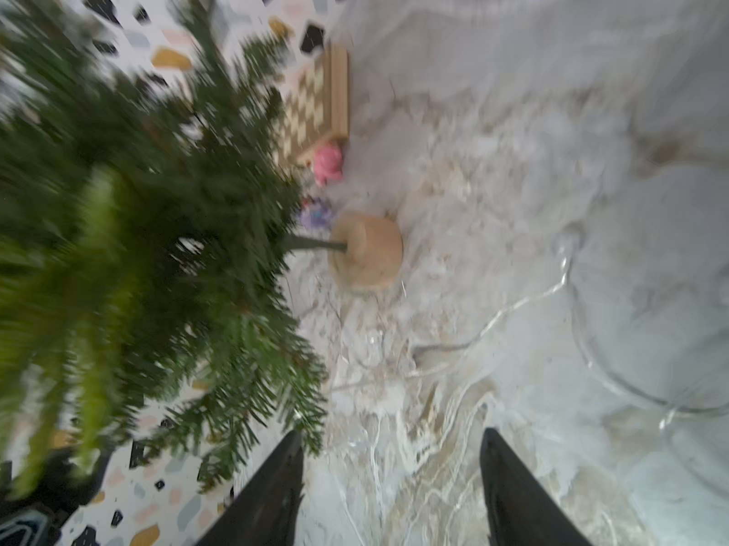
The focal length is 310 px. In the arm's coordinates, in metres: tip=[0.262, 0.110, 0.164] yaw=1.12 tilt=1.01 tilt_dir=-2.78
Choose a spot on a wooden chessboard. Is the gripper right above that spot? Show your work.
Wooden chessboard: pixel (314, 123)
Where the gripper would land: (575, 386)
Gap right in the image ≈ -0.290 m
Gap up in the image ≈ 0.290 m
Image right, in the arm's axes = (cos(yaw), sin(yaw)) = (cos(1.12), sin(1.12)) = (0.436, 0.900)
Image up, in the arm's axes = (-sin(yaw), cos(yaw)) = (-0.900, 0.436)
Move = gap right × image right + gap up × image up = -0.290 × (0.436, 0.900) + 0.290 × (-0.900, 0.436) = (-0.387, -0.135) m
Target = tip + move = (0.262, 0.110) + (-0.387, -0.135) = (-0.125, -0.025) m
Distance to move = √((-0.387)² + (-0.135)²) = 0.410 m
Lined up (within 0.02 m)? 0.410 ≥ 0.02, so no
